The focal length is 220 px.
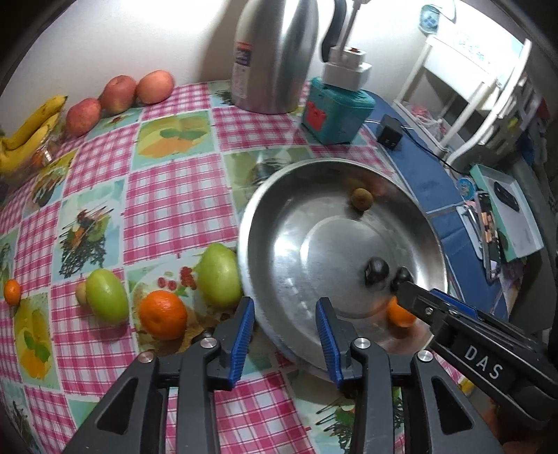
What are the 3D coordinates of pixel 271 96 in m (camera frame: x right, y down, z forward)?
(-0.017, -0.231, 0.273)

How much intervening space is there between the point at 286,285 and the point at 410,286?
0.349 ft

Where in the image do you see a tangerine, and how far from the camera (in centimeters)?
(163, 315), 13.3 centimeters

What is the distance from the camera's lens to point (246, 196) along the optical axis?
223 mm

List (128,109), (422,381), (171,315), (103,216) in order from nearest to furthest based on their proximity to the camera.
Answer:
(422,381) → (171,315) → (103,216) → (128,109)

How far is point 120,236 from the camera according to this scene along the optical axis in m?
0.177

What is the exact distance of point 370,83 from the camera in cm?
43.4

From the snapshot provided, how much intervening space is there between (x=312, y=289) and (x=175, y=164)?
0.214 meters

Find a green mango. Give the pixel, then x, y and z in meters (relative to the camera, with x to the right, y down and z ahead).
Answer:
[218,275], at (-0.046, 0.021, 0.150)

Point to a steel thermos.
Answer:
(274, 53)

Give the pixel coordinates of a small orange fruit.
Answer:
[13,292]

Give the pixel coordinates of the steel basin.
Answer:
(265,224)

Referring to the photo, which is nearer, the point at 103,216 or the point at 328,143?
the point at 103,216

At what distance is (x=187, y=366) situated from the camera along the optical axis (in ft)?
0.201

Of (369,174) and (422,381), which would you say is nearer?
(422,381)

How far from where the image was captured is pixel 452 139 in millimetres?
364

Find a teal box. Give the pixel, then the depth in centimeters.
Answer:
(337, 114), 23.4 centimeters

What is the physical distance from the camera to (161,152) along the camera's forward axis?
229 mm

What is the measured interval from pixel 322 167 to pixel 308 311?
153mm

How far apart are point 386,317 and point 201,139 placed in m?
0.312

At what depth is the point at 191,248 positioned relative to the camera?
7.45 inches

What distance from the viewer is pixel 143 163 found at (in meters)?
0.217

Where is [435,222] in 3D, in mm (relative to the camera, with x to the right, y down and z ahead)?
(239, -37, 273)
